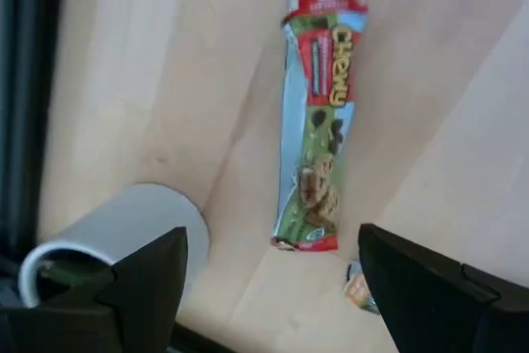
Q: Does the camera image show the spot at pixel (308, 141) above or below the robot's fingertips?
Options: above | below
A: above
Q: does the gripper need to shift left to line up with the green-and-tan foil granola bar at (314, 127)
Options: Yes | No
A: No
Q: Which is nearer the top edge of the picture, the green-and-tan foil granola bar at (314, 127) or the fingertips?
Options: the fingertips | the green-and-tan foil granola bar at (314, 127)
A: the green-and-tan foil granola bar at (314, 127)
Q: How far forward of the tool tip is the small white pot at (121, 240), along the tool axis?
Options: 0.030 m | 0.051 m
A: 0.030 m
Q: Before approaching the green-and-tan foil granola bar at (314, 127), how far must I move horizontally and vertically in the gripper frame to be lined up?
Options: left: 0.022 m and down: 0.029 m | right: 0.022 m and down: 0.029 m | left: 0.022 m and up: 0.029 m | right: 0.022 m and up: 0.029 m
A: right: 0.022 m and up: 0.029 m
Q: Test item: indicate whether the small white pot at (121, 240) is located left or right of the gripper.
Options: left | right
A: left
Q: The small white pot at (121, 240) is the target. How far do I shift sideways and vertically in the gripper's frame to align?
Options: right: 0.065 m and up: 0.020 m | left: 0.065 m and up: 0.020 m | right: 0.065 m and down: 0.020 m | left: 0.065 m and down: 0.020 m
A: left: 0.065 m and down: 0.020 m
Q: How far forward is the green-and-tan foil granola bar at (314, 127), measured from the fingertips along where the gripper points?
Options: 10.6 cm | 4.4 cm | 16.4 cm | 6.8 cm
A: 4.4 cm
